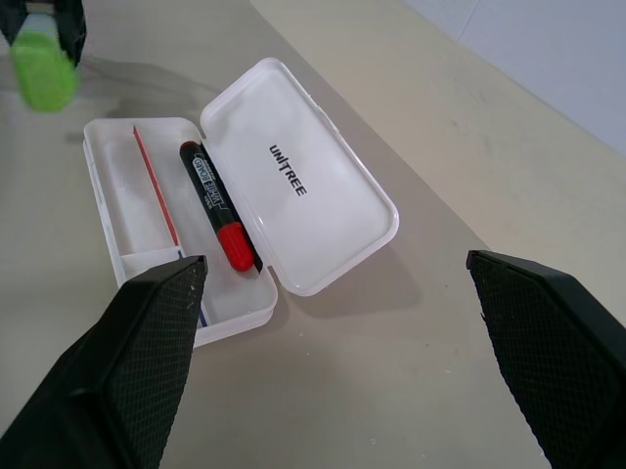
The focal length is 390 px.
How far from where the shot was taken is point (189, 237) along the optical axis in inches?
10.75

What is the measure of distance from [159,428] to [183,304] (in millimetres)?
25

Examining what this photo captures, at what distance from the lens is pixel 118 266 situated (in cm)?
23.9

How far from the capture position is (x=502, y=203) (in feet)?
1.363

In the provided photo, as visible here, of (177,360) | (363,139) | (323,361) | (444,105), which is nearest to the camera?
(177,360)

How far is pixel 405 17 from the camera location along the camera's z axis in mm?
748

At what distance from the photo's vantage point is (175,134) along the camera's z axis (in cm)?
32.7

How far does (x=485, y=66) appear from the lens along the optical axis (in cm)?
68.1

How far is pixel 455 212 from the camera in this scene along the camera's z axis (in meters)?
0.384

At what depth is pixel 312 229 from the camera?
0.257 meters

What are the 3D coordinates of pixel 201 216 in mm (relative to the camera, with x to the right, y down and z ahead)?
(-80, -13, 287)

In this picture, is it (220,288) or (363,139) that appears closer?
(220,288)

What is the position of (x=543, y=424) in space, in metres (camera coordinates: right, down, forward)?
(0.043, 0.035, 0.070)

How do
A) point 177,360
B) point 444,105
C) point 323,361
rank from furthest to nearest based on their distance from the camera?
point 444,105 → point 323,361 → point 177,360

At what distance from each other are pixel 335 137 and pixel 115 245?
164 mm

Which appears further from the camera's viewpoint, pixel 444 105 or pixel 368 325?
pixel 444 105

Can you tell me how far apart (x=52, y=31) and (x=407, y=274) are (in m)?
0.277

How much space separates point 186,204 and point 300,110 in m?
0.112

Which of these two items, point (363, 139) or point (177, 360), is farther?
point (363, 139)

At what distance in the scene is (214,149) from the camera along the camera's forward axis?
0.319m

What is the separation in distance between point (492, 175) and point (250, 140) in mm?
298

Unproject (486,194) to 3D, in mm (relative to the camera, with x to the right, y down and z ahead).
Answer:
(195, -43, 419)

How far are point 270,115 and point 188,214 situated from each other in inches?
3.97
